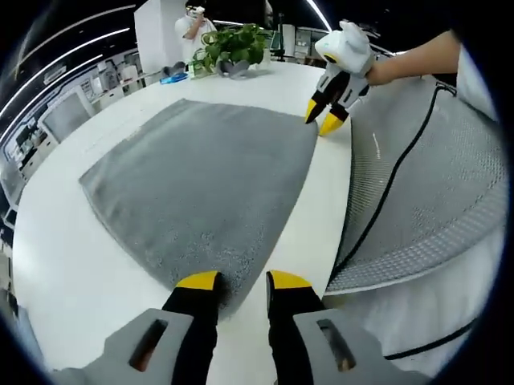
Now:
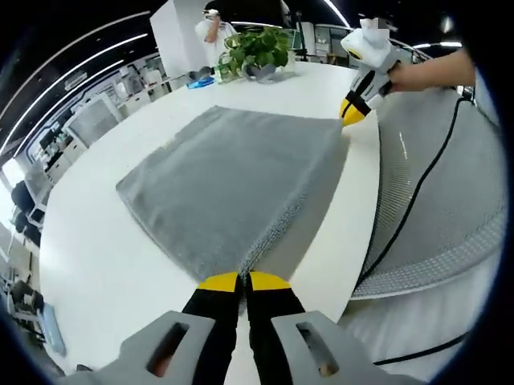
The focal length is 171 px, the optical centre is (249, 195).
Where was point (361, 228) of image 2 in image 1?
[332, 221]
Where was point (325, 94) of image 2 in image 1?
[297, 91]
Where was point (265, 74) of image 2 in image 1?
[238, 71]
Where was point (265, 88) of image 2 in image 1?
[236, 84]
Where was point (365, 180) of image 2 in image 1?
[335, 171]
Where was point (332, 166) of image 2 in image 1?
[299, 157]
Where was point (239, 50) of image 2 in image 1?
[215, 46]
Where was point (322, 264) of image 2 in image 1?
[289, 259]
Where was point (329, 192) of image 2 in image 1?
[296, 183]
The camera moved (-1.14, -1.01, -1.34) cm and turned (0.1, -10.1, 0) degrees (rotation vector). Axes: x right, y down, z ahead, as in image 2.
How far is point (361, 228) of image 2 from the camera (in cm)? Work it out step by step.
In image 1: (332, 221)
Lens distortion: too large to triangulate
Depth ~ 15.8 cm
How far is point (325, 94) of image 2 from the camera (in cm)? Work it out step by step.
In image 1: (297, 91)
Lens distortion: too large to triangulate
Depth ~ 45.9 cm
